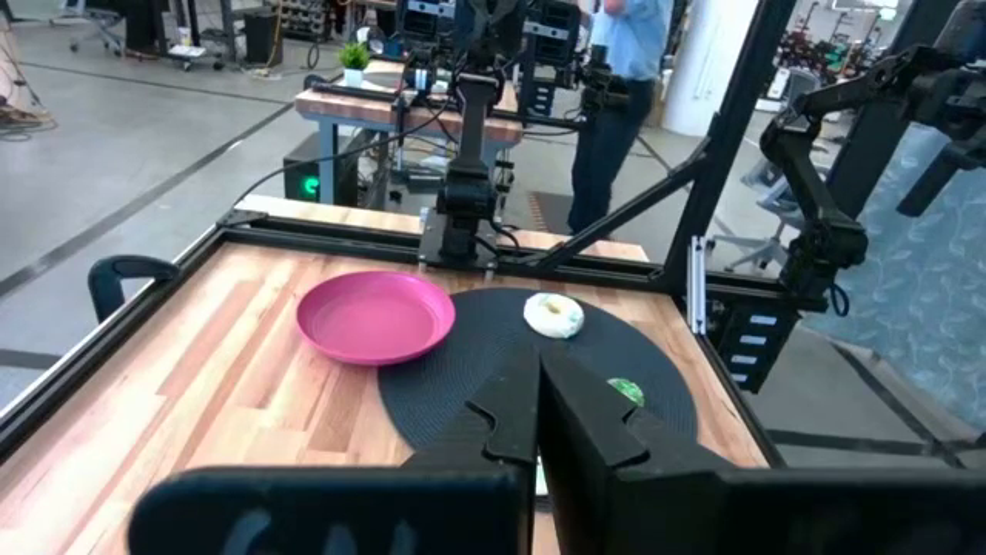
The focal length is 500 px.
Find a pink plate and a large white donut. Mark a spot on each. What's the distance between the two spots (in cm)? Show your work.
Pink plate: at (375, 315), depth ≈ 66.8 cm
Large white donut: at (552, 313), depth ≈ 69.9 cm
Difference in the image plane ≈ 24.0 cm
Depth difference = 69.9 - 66.8 = 3.1 cm
Total distance = sqrt(difference in the image plane^2 + depth difference^2) = sqrt(24.0^2 + 3.1^2) = 24.2 cm
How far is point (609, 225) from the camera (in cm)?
78.2
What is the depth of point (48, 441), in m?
0.439
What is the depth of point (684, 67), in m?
4.606
